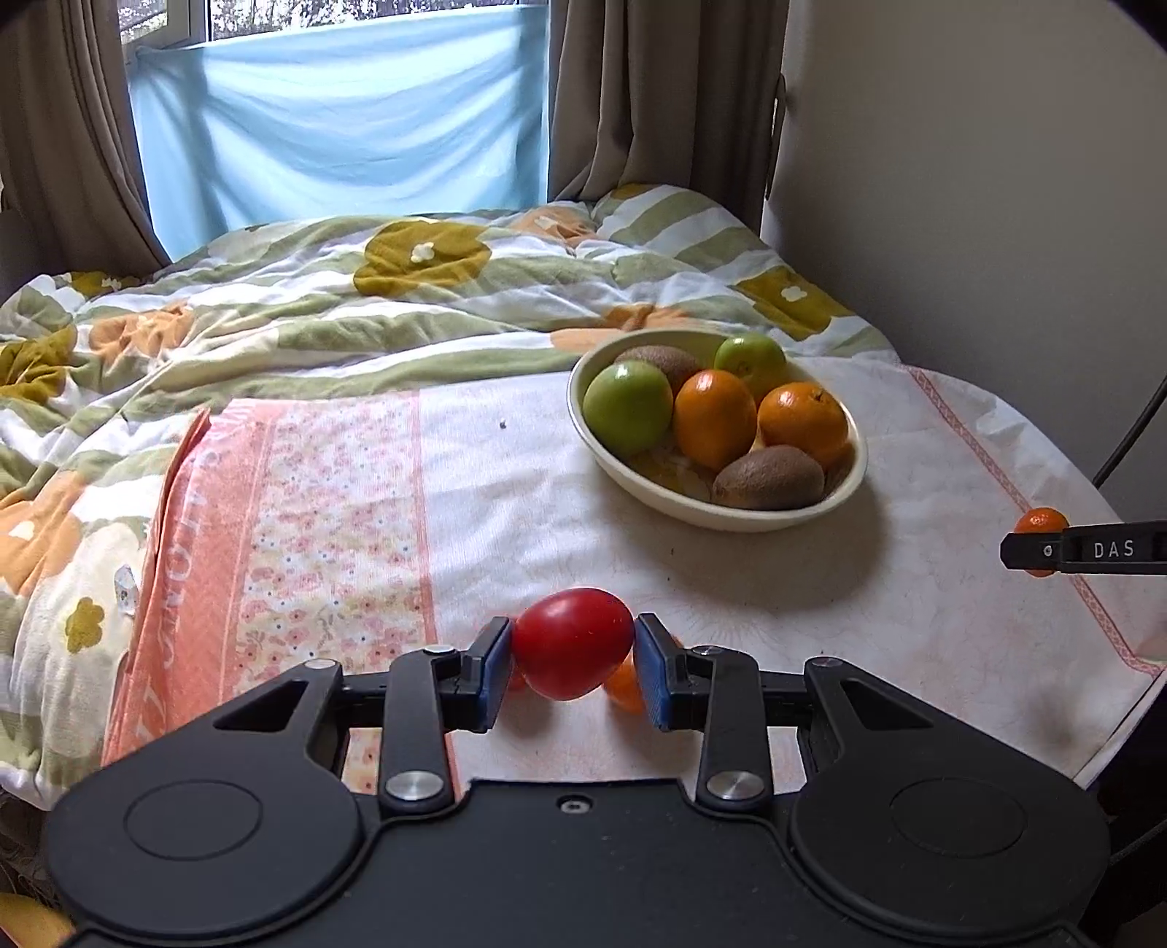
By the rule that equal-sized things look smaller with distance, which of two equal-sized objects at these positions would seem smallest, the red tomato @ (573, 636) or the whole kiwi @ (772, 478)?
The whole kiwi.
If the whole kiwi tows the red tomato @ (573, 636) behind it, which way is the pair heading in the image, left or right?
Right.
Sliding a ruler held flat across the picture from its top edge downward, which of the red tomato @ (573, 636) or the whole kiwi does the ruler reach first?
The whole kiwi.
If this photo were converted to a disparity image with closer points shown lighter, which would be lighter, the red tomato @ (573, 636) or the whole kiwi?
The red tomato.
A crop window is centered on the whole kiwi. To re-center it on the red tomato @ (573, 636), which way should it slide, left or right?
Left.
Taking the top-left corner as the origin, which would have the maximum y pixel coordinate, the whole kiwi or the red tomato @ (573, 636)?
The red tomato.
